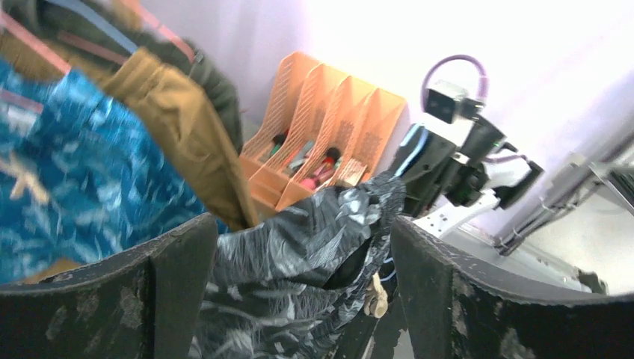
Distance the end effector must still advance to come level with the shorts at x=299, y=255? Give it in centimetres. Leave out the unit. 4
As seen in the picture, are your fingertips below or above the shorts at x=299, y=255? above
